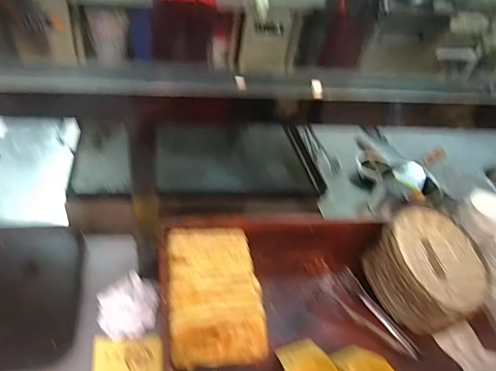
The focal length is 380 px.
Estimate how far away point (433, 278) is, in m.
0.693
